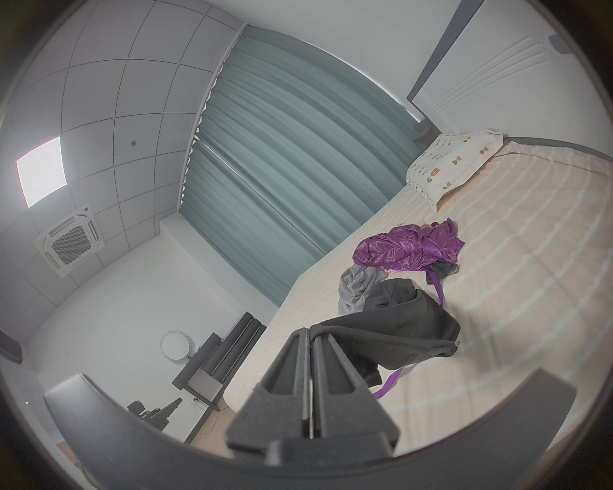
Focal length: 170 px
What's the depth to the spot at pixel (412,139) (m)? Roughly is fine.
=> 1.2 m
How far is the spot at pixel (256,325) away from the spot at pixel (399,137) (m)? Roughly is fine.
=> 3.2 m
From this vantage point, how far off is the spot at pixel (287,217) (m)? Roughly is fine.
=> 2.0 m
What distance is the spot at pixel (273,94) from the camera at (m)? Roughly is fine.
=> 1.3 m
